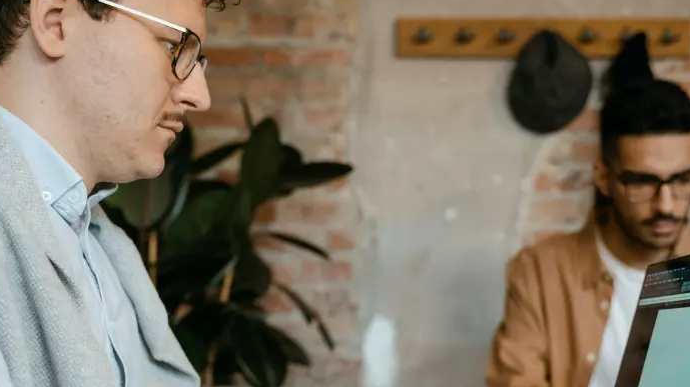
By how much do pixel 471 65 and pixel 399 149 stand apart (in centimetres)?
37

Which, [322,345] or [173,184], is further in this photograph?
[322,345]

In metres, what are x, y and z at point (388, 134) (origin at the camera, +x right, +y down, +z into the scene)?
(0.14, -0.20, 3.46)

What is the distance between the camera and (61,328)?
1109mm

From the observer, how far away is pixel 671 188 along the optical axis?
2.78m

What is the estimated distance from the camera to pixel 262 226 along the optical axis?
11.2 feet

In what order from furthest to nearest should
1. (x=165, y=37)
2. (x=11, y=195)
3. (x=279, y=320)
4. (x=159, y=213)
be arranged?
(x=279, y=320), (x=159, y=213), (x=165, y=37), (x=11, y=195)

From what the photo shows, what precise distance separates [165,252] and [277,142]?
0.45 metres

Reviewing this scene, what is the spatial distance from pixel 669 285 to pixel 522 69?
2229mm

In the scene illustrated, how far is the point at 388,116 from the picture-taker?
3.46 metres

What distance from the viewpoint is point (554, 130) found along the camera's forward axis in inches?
136

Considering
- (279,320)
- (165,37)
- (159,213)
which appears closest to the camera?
(165,37)

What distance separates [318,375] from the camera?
3415mm

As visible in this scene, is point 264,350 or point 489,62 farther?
point 489,62

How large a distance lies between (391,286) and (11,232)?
7.87 feet

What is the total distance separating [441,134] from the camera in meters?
3.46

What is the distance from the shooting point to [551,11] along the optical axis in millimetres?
3508

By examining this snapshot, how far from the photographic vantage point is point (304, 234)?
3.42 m

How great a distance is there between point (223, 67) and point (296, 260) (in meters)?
0.68

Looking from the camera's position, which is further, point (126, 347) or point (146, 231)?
point (146, 231)

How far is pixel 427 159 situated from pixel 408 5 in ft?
1.71

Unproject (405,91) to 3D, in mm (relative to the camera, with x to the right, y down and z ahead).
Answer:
(200, -339, 3467)

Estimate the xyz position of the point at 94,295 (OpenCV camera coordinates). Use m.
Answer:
(-0.33, 0.14, 1.39)
